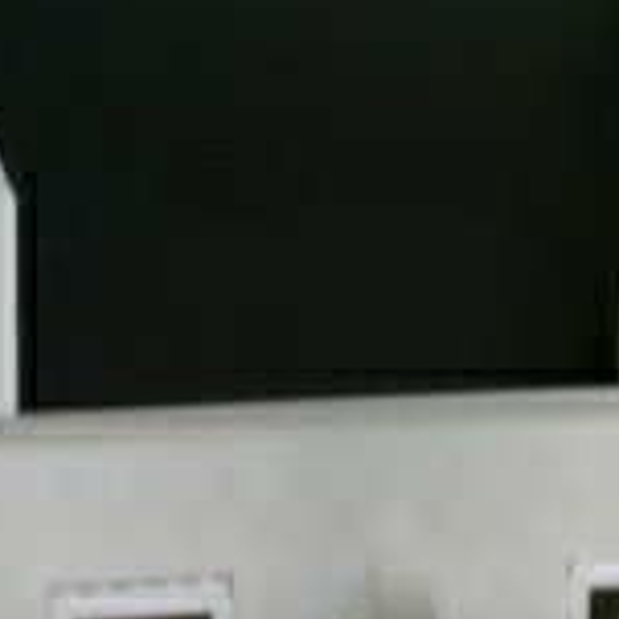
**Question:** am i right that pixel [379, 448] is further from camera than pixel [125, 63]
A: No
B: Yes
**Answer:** A

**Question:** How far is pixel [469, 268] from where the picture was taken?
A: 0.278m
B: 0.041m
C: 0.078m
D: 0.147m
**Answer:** D

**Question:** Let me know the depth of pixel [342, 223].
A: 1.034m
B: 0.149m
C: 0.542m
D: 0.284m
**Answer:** B

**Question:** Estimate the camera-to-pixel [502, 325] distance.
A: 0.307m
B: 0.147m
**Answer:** B

